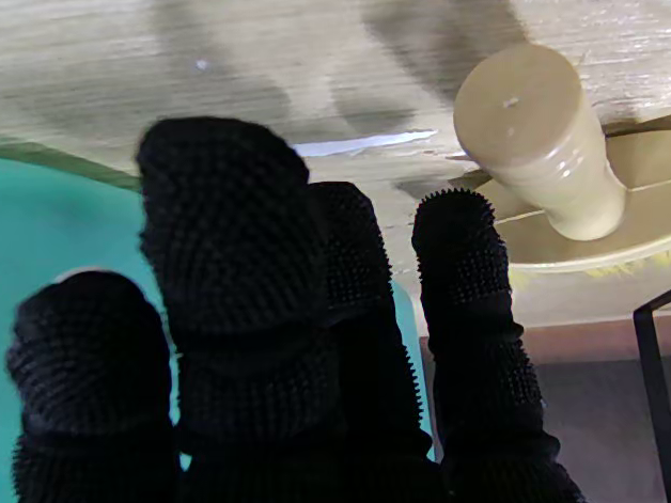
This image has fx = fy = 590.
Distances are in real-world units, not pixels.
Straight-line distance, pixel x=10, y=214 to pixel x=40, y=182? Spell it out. one centimetre
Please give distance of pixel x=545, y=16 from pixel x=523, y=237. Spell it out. six centimetres
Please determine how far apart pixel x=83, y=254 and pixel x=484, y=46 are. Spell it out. ten centimetres
